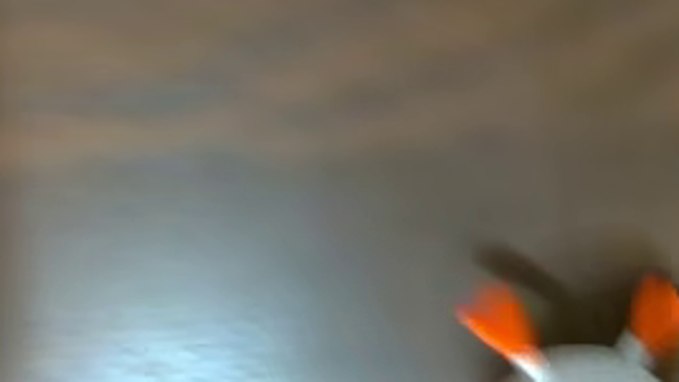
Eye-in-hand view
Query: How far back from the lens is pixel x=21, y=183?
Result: 24.2 cm
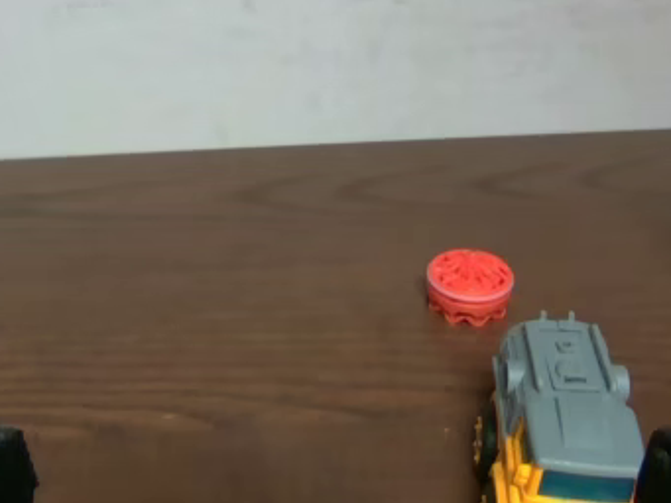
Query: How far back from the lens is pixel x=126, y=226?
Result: 49.3 cm
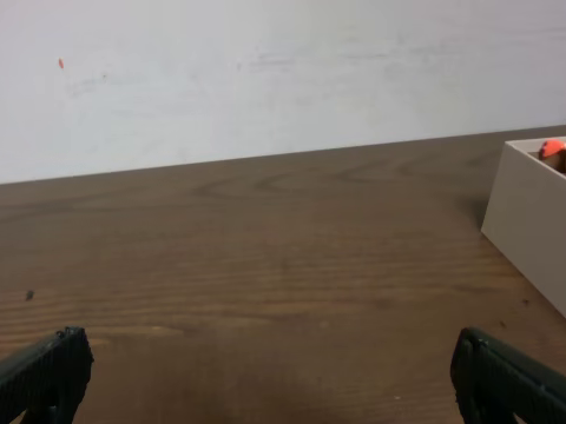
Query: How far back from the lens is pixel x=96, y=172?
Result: 59.0 cm
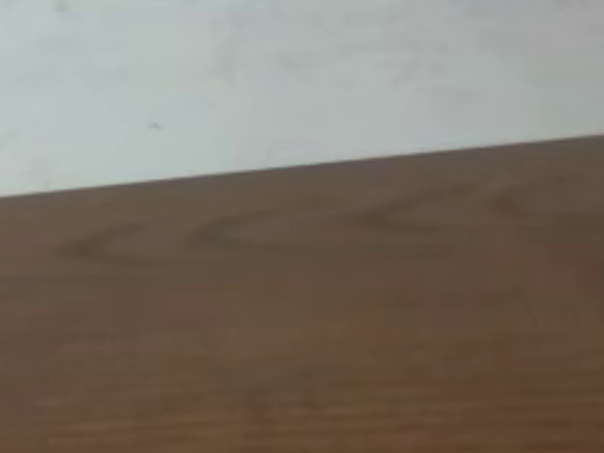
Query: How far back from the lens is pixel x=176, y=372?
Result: 39.9 cm
